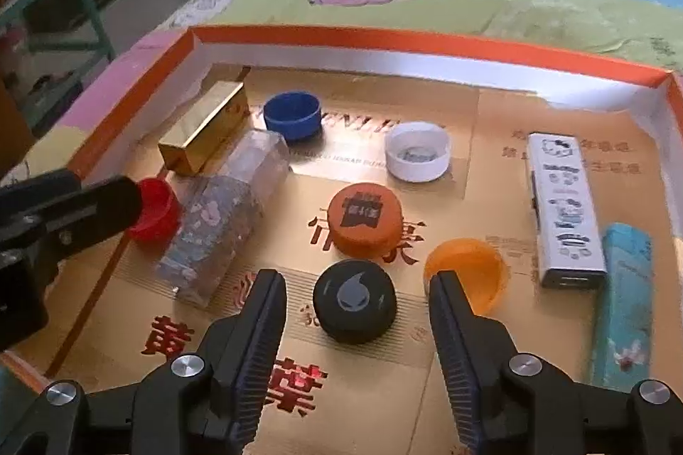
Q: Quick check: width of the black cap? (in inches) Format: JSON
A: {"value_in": 1}
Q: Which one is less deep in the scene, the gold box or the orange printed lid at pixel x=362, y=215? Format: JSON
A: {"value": "orange printed lid"}
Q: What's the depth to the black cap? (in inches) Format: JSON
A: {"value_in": 6}
